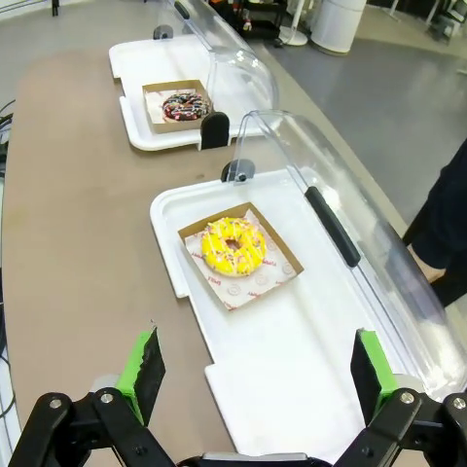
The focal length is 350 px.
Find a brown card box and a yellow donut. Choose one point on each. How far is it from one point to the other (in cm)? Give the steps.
Brown card box: pixel (167, 126), depth ≈ 62.8 cm
Yellow donut: pixel (231, 233), depth ≈ 51.1 cm
Offset in the image plane ≈ 24.0 cm
Depth offset = 62.8 - 51.1 = 11.7 cm
Total distance = sqrt(offset in the image plane^2 + depth offset^2) = sqrt(24.0^2 + 11.7^2) = 26.7 cm
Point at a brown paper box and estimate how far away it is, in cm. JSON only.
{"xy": [236, 211], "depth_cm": 54.0}
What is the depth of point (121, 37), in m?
2.429
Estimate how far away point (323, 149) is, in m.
0.438
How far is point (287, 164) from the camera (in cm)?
40.7
